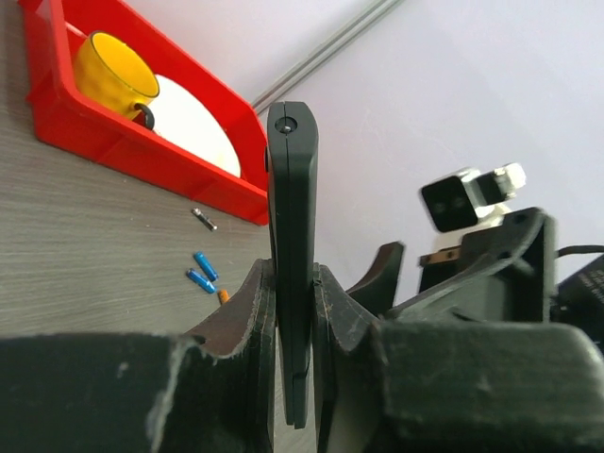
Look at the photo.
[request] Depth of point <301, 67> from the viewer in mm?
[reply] 863
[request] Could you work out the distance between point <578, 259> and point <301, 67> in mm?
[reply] 690
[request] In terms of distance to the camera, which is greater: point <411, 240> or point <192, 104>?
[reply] point <411, 240>
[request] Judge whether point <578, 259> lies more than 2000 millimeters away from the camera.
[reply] Nope.
